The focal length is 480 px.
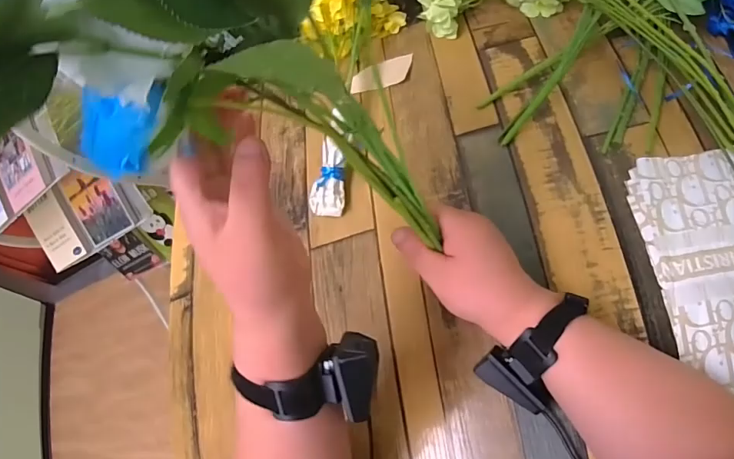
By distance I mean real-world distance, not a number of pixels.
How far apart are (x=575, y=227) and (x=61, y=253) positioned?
1.257 metres

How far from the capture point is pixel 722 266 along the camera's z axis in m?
0.356

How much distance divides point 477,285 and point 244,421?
0.212 metres

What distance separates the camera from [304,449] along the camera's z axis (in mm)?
335

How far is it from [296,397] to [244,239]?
12.4 cm

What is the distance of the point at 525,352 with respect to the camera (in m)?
0.349

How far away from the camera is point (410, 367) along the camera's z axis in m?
0.462

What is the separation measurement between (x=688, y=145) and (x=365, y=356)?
400 millimetres

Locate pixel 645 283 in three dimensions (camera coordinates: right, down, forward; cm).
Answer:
(26.1, 4.7, 39.1)

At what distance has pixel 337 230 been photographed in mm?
560

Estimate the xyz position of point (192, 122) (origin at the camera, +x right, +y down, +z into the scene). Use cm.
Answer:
(-9.9, -6.1, 24.9)

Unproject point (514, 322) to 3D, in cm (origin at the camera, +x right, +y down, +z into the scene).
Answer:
(11.5, 7.3, 35.4)

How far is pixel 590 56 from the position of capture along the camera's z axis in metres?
0.516

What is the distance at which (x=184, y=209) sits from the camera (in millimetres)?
288

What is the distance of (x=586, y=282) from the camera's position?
417mm

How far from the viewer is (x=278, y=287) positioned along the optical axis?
0.290 metres

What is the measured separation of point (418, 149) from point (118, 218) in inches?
32.57
